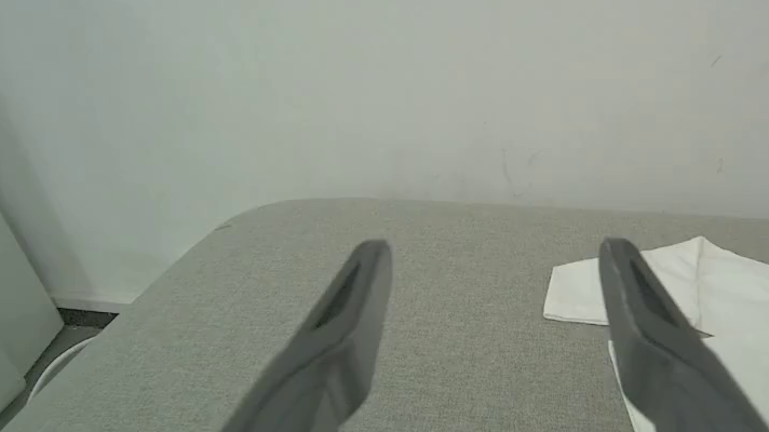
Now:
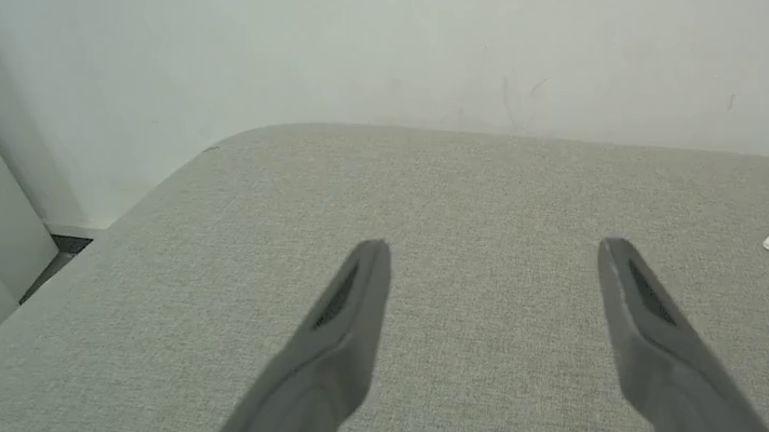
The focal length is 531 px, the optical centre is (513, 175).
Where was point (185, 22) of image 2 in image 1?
[198, 102]
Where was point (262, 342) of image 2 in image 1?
hidden
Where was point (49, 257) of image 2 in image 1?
[55, 330]
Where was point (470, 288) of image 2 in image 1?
[479, 365]
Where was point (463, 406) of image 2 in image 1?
out of view
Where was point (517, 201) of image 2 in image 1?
[521, 275]
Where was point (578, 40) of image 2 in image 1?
[573, 111]
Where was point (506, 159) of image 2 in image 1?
[508, 232]
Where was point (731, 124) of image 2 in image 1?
[723, 186]
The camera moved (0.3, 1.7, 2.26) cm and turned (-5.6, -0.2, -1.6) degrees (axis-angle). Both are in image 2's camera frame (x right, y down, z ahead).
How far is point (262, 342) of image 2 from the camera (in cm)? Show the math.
Same point in image 1: hidden, so can't triangulate
Estimated depth ~ 28.4 cm
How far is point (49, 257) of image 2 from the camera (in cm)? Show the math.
Same point in image 1: (55, 330)
Lens distortion: too large to triangulate
Estimated depth ~ 82.6 cm
